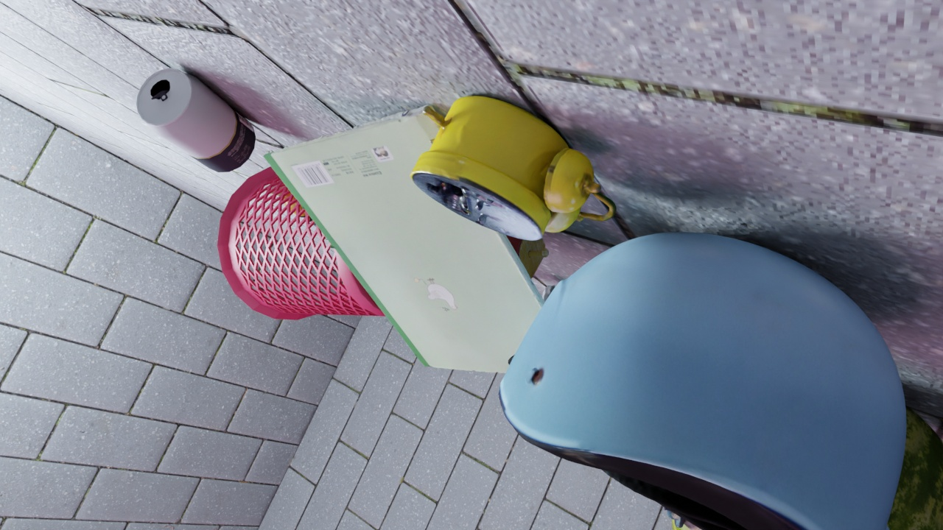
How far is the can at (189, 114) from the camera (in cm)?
66.0
